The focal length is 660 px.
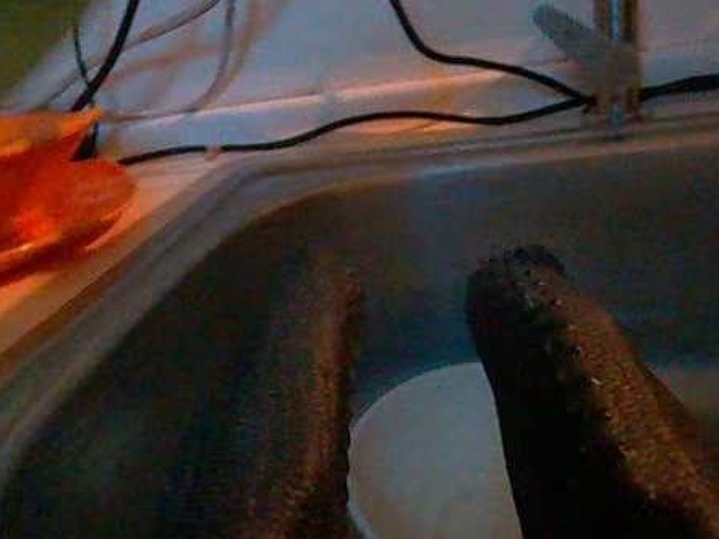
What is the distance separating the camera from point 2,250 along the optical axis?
1.138 ft

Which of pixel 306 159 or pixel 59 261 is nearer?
pixel 59 261

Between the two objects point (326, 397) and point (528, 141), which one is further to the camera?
point (528, 141)

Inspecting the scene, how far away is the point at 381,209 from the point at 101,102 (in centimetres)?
27.7

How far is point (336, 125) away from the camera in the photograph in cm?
48.6

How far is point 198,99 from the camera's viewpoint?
511 millimetres

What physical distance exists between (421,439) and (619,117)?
0.238 m

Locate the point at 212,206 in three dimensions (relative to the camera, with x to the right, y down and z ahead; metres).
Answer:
(-0.089, -0.039, 0.391)

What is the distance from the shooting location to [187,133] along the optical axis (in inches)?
20.19

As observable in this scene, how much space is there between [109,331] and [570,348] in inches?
8.59

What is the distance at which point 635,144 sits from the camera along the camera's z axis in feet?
1.253

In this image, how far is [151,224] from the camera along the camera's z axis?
374mm

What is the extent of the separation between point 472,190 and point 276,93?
0.618 ft

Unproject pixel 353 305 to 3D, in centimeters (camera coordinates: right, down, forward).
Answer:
(-0.1, 0.5, 8.8)

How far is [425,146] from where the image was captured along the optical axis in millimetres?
426

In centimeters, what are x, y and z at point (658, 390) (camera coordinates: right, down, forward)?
(3.1, 1.3, 6.8)

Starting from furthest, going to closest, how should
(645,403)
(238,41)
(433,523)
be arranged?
(238,41) > (433,523) > (645,403)

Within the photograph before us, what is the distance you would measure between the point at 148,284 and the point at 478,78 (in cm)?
28.5

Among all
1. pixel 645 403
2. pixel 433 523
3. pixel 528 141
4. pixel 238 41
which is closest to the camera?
pixel 645 403

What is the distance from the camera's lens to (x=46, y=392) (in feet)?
0.707

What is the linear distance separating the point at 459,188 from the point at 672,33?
0.639 feet

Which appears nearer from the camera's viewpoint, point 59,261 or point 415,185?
point 59,261

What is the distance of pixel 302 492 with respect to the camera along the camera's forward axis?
6.0 centimetres
